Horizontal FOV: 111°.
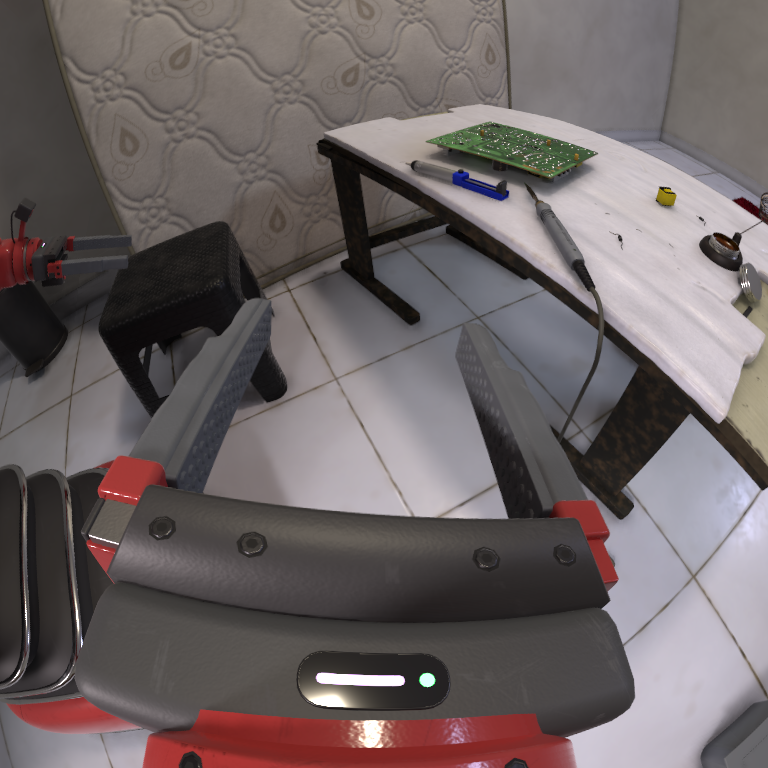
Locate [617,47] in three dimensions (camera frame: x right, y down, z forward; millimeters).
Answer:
(1342, -1935, 1403)

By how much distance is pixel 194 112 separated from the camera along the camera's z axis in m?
0.774

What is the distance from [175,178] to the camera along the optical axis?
0.848 metres

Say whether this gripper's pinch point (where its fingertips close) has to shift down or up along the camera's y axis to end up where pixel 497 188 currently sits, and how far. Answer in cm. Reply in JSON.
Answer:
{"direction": "up", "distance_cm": 24.7}

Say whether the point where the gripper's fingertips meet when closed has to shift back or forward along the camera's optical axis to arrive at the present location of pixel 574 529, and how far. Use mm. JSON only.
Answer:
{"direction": "back", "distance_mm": 102}

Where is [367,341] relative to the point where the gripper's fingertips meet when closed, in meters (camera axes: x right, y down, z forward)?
(-0.034, -0.082, 0.821)

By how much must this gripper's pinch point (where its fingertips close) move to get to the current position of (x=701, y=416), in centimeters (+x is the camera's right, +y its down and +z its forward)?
(33.1, 5.7, 14.6)

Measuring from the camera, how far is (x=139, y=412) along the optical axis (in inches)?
36.26

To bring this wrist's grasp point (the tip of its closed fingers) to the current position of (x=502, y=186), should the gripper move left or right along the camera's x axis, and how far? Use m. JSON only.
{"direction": "right", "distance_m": 0.171}

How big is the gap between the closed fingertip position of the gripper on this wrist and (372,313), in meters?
0.900

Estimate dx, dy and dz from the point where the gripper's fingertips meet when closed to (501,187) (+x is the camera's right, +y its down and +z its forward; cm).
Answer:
(16.9, -24.6, 31.6)

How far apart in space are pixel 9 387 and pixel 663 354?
1.908 meters

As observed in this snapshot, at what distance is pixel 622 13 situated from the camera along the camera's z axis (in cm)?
122.6

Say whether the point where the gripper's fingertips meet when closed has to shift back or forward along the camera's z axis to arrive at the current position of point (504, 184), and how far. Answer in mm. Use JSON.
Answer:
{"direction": "forward", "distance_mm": 317}

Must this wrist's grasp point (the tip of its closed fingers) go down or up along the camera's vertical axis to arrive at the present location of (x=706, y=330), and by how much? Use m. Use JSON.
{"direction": "up", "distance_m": 0.033}

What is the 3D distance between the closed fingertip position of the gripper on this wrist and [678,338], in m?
0.338

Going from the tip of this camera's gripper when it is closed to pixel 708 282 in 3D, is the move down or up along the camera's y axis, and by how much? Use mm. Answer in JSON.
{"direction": "up", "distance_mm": 103}

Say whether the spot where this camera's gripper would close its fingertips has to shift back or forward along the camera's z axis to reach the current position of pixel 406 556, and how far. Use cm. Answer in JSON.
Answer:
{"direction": "back", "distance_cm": 10.9}
